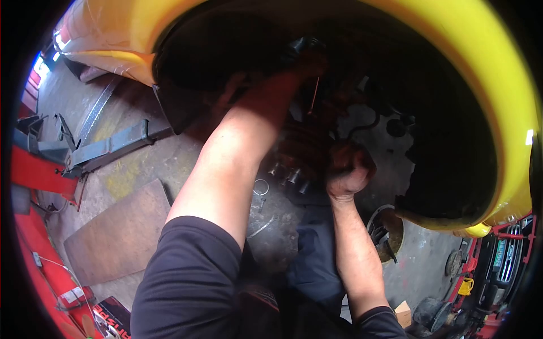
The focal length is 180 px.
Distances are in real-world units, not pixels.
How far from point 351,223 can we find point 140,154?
982mm

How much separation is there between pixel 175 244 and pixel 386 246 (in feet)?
3.610

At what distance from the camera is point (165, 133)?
2.489 feet

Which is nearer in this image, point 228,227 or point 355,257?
point 228,227

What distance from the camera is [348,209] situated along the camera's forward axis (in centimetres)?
28.7

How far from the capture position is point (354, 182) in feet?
0.774

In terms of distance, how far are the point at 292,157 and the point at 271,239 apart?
49.1cm

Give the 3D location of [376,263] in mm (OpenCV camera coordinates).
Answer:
(191, 174, 279)

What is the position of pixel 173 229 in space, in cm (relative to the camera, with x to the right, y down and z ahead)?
(-10.1, 5.0, 13.5)

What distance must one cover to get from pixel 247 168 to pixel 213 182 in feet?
0.191

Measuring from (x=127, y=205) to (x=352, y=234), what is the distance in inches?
36.62

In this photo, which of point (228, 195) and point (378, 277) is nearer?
point (228, 195)

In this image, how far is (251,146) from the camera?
213mm

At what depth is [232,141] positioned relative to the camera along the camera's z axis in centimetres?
19.4

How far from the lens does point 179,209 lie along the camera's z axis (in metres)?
0.149

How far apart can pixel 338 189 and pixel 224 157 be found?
6.90 inches

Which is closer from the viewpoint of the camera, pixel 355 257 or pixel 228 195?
pixel 228 195

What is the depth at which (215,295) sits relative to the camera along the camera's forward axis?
0.119 m

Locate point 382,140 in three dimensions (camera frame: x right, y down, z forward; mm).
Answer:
(663, -233, 989)

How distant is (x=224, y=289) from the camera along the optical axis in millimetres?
126

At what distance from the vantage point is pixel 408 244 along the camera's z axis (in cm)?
96.9
